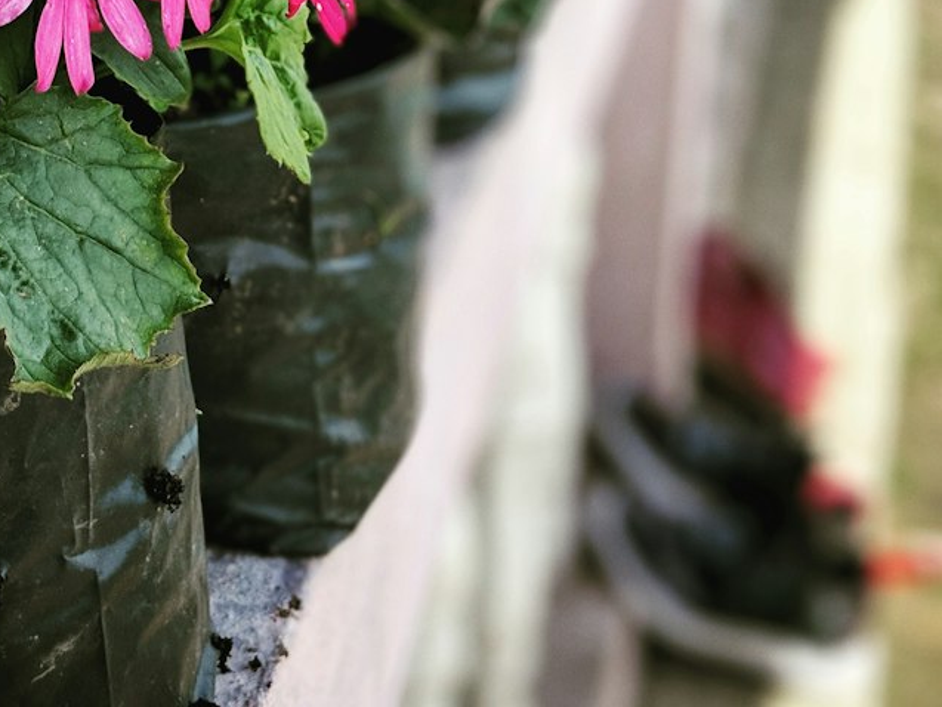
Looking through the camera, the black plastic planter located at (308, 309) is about 73.3 centimeters away.
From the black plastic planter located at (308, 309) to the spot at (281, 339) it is 1.1 centimeters.
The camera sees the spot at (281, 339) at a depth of 73.2 centimeters.
